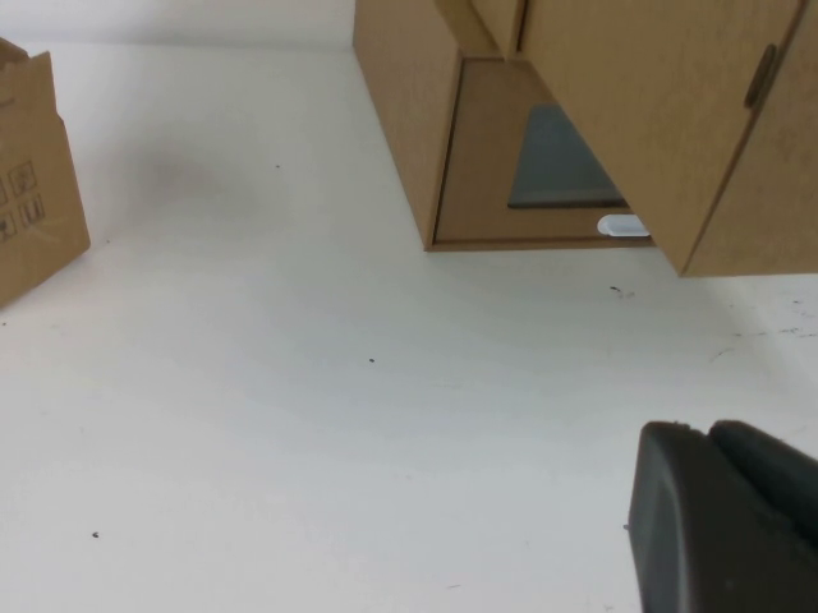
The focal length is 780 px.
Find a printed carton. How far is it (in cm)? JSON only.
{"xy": [32, 179], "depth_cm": 42.4}
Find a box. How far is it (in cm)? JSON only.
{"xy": [639, 104], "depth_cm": 31.7}
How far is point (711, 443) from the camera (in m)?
0.100
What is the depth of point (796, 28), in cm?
23.7
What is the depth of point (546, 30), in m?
0.397
